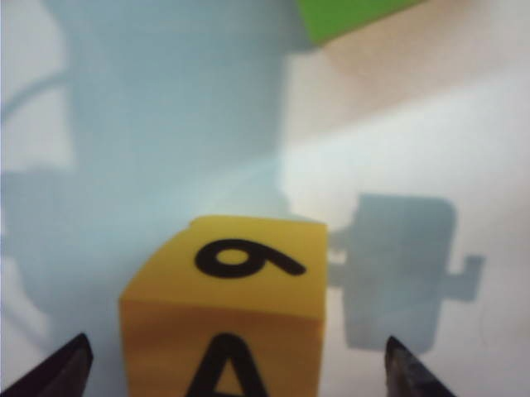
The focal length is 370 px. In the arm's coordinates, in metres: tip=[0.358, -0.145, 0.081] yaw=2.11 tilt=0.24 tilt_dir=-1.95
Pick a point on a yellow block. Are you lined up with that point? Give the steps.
Yellow block: pixel (224, 307)
Going straight down, the gripper lands at: (235, 349)
Gap right in the image ≈ -0.001 m
Gap up in the image ≈ 0.016 m
Image right, in the arm's axes = (cos(yaw), sin(yaw)) = (cos(2.11), sin(2.11)) = (-0.513, 0.858)
Image up, in the arm's axes = (-sin(yaw), cos(yaw)) = (-0.858, -0.513)
Move = gap right * image right + gap up * image up = -0.001 * (-0.513, 0.858) + 0.016 * (-0.858, -0.513) = (-0.013, -0.009) m
Goal = tip + move = (0.358, -0.145) + (-0.013, -0.009) = (0.345, -0.154) m
Distance to move = sqrt((-0.013)^2 + (-0.009)^2) = 0.016 m
Lined up (within 0.02 m)? 0.016 < 0.02, so yes
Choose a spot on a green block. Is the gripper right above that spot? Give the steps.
Green block: pixel (348, 16)
Going straight down, the gripper lands at: (235, 349)
Gap right in the image ≈ 0.020 m
Gap up in the image ≈ 0.075 m
Image right, in the arm's axes = (cos(yaw), sin(yaw)) = (cos(2.11), sin(2.11)) = (-0.513, 0.858)
Image up, in the arm's axes = (-sin(yaw), cos(yaw)) = (-0.858, -0.513)
Move = gap right * image right + gap up * image up = 0.020 * (-0.513, 0.858) + 0.075 * (-0.858, -0.513) = (-0.075, -0.021) m
Goal = tip + move = (0.358, -0.145) + (-0.075, -0.021) = (0.283, -0.166) m
Distance to move = sqrt((-0.075)^2 + (-0.021)^2) = 0.078 m
Lined up (within 0.02 m)? 0.078 >= 0.02, so no
